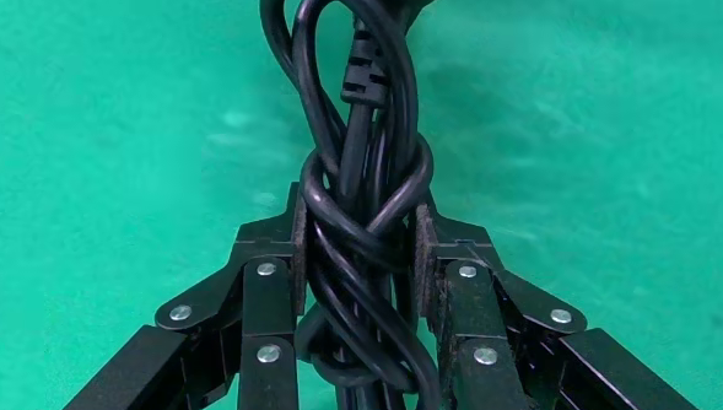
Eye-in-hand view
**Question:** Where along the depth axis is point column 187, row 189, counting from the camera?
**Answer:** 0.186 m.

**Question:** Is point column 111, row 381 nearer than 0.04 m to the camera or not? Reply YES or NO.
**Answer:** NO.

**Question:** For point column 661, row 166 and point column 363, row 160, whose distance to the camera is larger?
**Answer:** Point column 661, row 166 is further.

**Question:** I'm wondering how far point column 661, row 166 is from point column 635, row 197.
**Answer:** It's about 0.013 m.

**Question:** Along the viewing direction, how far away is point column 635, row 197?
**Answer:** Point column 635, row 197 sits about 0.198 m away.

**Question:** How far off is point column 363, row 160 from point column 187, row 189?
**Answer:** approx 0.078 m

**Question:** depth from camera for point column 154, row 123
**Answer:** It's 0.180 m away.

**Question:** please estimate depth for point column 131, row 162
**Answer:** 0.182 m, roughly.

